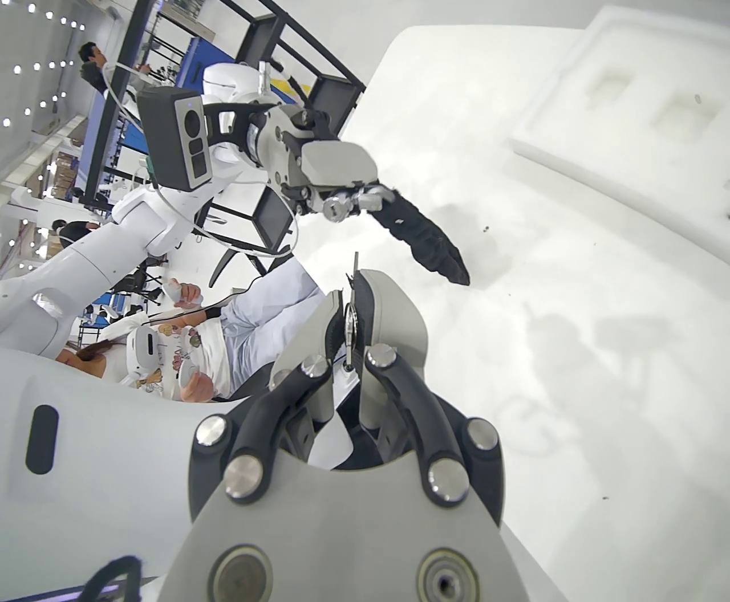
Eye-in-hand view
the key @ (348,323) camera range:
0.113 meters
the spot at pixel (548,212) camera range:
0.360 meters
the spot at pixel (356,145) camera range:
0.217 meters
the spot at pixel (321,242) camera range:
0.681 meters
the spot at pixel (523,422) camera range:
0.338 meters
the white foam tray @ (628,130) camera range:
0.285 meters
